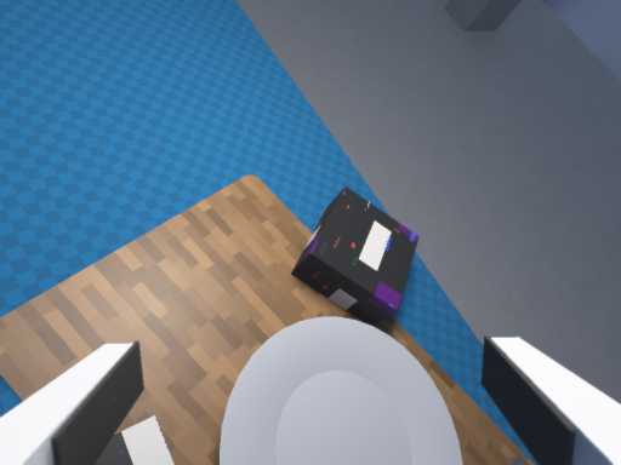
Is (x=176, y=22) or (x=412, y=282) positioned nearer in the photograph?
(x=412, y=282)

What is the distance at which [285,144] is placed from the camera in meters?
0.63

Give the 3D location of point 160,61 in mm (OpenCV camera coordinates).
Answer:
(-208, -239, 606)

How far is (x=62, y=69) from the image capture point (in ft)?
1.73

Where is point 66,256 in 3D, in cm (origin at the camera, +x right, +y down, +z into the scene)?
(-23.4, 2.3, 41.6)

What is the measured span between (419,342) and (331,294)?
0.14 metres

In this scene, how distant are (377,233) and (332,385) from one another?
18.8 centimetres

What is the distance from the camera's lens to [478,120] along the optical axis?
2.27 meters

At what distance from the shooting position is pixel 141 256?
447 mm

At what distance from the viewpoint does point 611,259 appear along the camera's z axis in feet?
7.00

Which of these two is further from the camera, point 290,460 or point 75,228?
point 75,228

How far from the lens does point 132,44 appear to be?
59.9cm

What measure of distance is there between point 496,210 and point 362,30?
1127 mm

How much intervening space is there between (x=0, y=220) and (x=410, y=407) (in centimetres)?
45.7

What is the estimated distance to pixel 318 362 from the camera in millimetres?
464

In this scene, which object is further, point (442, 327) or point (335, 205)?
point (442, 327)

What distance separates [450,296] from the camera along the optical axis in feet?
4.96
